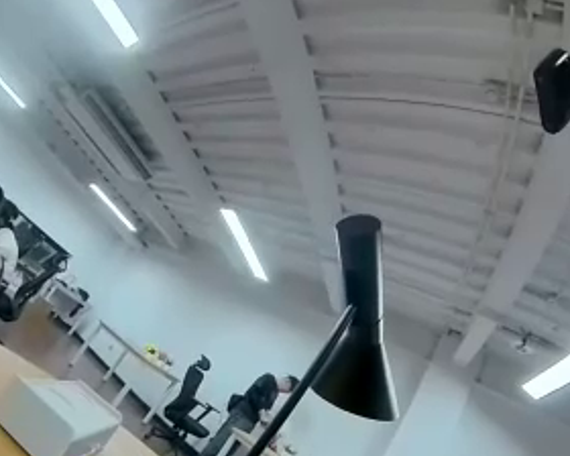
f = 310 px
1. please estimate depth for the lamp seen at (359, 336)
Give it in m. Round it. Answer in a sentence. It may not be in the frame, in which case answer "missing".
The lamp seen at (359, 336) has a depth from the camera of 0.4 m.
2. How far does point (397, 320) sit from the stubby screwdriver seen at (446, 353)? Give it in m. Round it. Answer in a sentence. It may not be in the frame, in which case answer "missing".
missing
